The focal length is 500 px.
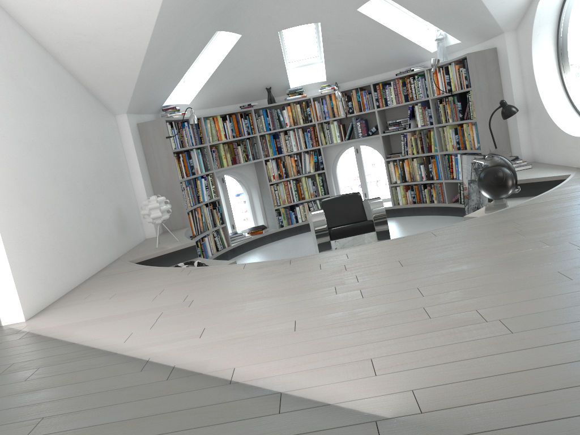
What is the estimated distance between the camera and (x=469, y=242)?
10.1ft

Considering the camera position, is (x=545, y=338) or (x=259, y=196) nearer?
(x=545, y=338)

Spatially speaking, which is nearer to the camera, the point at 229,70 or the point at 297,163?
the point at 229,70

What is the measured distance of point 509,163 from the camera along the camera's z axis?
438 centimetres

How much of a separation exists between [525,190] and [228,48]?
4.01 metres

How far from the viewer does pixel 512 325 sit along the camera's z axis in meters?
1.89

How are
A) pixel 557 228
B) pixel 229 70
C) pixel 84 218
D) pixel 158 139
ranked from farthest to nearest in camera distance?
pixel 229 70, pixel 158 139, pixel 84 218, pixel 557 228

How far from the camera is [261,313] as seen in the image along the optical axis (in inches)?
102

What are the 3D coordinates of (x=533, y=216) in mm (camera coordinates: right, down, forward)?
(1643, 92, 3392)

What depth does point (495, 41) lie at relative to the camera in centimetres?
582

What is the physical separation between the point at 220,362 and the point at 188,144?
4.91 meters

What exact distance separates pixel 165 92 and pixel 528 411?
570 centimetres

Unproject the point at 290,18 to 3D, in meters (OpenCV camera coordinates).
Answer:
(0.00, -2.40, 6.56)

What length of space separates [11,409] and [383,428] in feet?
5.14

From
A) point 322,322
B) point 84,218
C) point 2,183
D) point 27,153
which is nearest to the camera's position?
point 322,322

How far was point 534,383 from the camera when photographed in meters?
1.50

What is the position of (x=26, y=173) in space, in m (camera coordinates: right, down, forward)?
(-1.97, -0.22, 3.76)

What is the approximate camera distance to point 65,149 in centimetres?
443

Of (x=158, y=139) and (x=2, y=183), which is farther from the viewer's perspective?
(x=158, y=139)

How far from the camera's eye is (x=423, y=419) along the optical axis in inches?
56.6

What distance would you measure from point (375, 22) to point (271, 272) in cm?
443

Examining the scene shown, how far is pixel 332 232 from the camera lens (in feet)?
18.3

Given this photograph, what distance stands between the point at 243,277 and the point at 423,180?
15.0ft
